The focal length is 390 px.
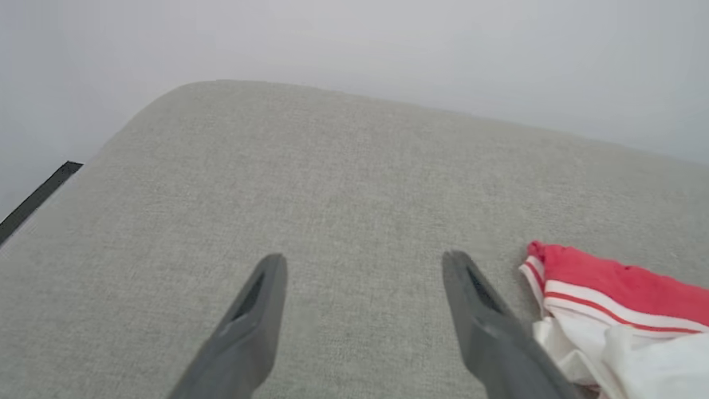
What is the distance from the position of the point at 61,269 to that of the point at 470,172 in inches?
10.77

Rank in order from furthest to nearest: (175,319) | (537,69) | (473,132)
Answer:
(537,69) → (473,132) → (175,319)

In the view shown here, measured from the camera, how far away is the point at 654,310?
8.34 inches

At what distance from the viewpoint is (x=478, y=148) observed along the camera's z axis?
0.324 m

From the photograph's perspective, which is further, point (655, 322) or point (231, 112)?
point (231, 112)

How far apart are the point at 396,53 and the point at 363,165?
0.794ft

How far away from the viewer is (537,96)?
1.634 ft

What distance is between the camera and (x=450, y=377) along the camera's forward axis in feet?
0.614

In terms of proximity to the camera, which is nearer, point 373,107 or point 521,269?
point 521,269

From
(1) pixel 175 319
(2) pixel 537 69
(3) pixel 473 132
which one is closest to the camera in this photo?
(1) pixel 175 319

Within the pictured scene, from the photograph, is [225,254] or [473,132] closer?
[225,254]

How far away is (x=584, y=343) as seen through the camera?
0.652 ft

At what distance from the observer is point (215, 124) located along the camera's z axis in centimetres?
33.2

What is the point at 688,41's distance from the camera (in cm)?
43.4

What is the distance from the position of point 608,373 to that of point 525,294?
0.055 metres

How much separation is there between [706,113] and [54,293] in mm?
700

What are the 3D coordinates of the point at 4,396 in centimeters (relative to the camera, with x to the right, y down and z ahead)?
(-15.7, 8.8, 17.0)

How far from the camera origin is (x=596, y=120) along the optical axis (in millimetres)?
510

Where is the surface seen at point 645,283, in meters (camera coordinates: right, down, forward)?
(0.172, 0.050, 0.223)

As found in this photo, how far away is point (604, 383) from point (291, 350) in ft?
0.511

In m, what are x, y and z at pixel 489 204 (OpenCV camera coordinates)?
(0.094, 0.003, 0.274)

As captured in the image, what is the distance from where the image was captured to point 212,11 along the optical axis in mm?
470
